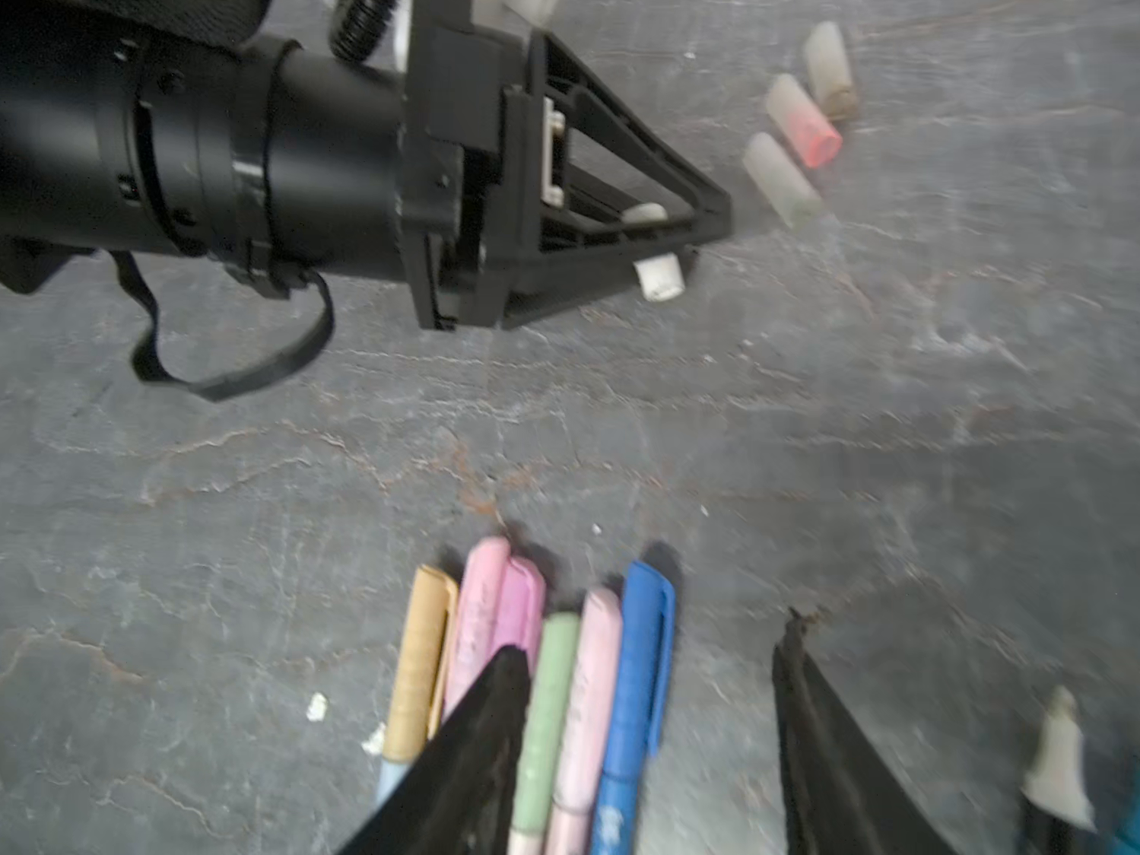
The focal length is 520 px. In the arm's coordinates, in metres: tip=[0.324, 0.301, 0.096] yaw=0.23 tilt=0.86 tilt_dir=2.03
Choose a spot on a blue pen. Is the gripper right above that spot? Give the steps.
Blue pen: at (648, 605)
Spot straight below the gripper: (704, 645)
Offset right in the image ≈ -0.016 m
Offset up in the image ≈ 0.011 m
Image right, in the arm's axes = (cos(yaw), sin(yaw)) = (cos(0.23), sin(0.23)) = (0.974, 0.228)
Image up, in the arm's axes = (-sin(yaw), cos(yaw)) = (-0.228, 0.974)
Move = offset right × image right + offset up × image up = -0.016 × (0.974, 0.228) + 0.011 × (-0.228, 0.974) = (-0.018, 0.007) m
New position = tip + move = (0.324, 0.301) + (-0.018, 0.007) = (0.306, 0.308) m
Distance to move = √((-0.018)² + 0.007²) = 0.019 m
Lined up (within 0.02 m)? 0.019 < 0.02, so yes
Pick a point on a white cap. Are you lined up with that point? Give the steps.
White cap: at (1053, 789)
Spot straight below the gripper: (704, 645)
Offset right in the image ≈ 0.089 m
Offset up in the image ≈ -0.028 m
Image right, in the arm's axes = (cos(yaw), sin(yaw)) = (cos(0.23), sin(0.23)) = (0.974, 0.228)
Image up, in the arm's axes = (-sin(yaw), cos(yaw)) = (-0.228, 0.974)
Move = offset right × image right + offset up × image up = 0.089 × (0.974, 0.228) + (-0.028) × (-0.228, 0.974) = (0.093, -0.007) m
New position = tip + move = (0.324, 0.301) + (0.093, -0.007) = (0.417, 0.294) m
Distance to move = √(0.093² + (-0.007)²) = 0.093 m
Lined up (within 0.02 m)? 0.093 ≥ 0.02, so no
